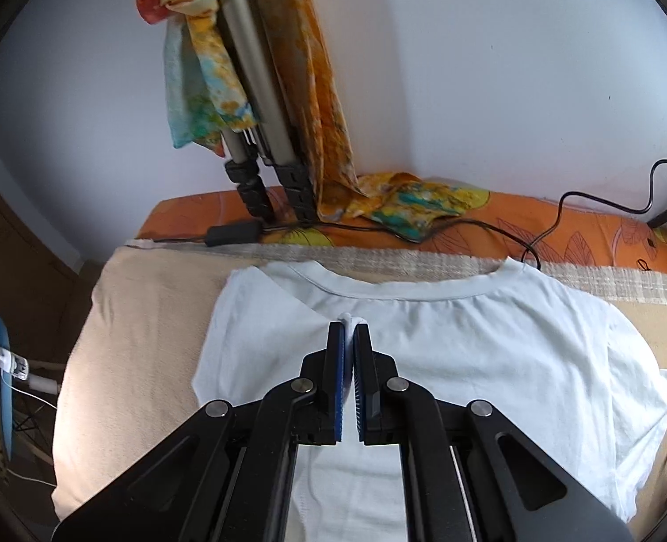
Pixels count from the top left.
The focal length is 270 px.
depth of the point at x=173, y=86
approximately 12.8 cm

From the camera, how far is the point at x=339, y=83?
approximately 17.6 cm

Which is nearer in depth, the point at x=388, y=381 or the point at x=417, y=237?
the point at x=388, y=381

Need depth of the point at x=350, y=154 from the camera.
approximately 20.0 cm

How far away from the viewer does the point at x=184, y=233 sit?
approximately 31.9 cm

